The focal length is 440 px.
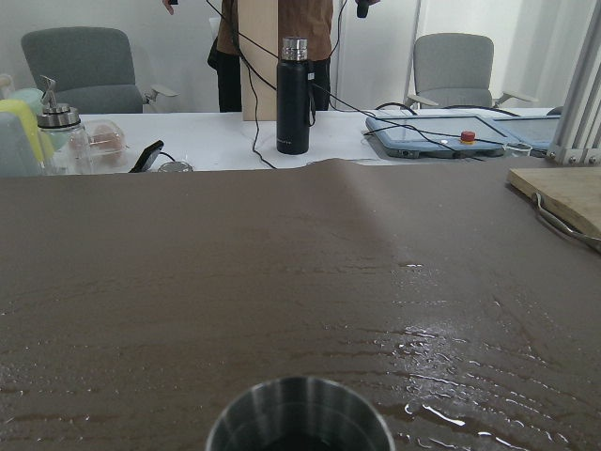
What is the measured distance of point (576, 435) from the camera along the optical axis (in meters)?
0.245

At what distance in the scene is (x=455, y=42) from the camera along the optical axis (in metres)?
2.083

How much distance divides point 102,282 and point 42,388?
107 millimetres

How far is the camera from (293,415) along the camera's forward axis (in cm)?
14.4

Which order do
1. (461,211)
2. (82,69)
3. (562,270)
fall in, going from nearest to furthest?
(562,270) → (461,211) → (82,69)

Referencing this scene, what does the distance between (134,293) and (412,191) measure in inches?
13.34

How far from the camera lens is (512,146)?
0.925 meters

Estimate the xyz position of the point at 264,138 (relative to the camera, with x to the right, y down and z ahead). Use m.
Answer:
(-0.086, -0.210, 1.027)

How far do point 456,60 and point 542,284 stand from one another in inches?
79.93

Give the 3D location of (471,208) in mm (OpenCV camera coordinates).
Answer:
(193, -22, 494)

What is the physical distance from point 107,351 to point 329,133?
0.860m

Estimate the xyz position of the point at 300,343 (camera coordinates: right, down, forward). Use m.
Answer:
(-0.001, 0.080, 0.302)

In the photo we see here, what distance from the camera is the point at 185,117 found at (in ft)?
3.806

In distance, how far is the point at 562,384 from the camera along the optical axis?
0.277 m

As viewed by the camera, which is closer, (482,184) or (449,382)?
(449,382)

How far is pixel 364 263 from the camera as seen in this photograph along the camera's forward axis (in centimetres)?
39.1

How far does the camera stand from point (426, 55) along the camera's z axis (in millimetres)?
2075

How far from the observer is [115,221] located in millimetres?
447

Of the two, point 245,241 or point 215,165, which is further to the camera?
point 215,165

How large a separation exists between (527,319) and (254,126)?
0.894 meters

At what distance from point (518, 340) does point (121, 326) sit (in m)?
0.284

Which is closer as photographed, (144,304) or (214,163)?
(144,304)

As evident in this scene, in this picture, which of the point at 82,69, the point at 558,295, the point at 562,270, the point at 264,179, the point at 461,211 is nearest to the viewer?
the point at 558,295
